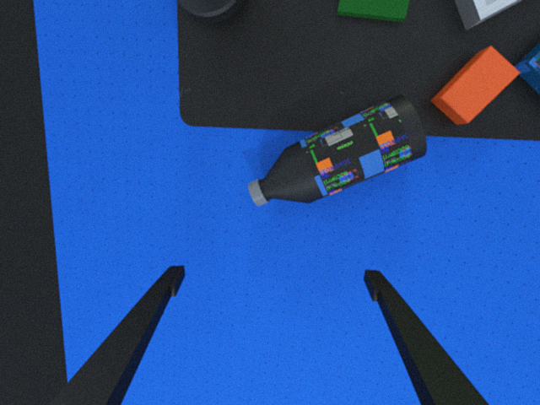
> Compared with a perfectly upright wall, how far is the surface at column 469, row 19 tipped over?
0°
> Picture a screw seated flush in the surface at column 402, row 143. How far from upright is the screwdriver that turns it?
17°
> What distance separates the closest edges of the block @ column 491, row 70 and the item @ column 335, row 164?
3.9 cm
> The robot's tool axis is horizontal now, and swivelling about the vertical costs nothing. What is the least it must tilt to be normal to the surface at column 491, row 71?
90°
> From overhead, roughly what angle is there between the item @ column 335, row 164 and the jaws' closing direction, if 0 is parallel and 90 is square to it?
26°
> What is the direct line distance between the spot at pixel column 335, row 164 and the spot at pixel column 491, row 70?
17.9 cm
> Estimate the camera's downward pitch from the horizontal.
75°
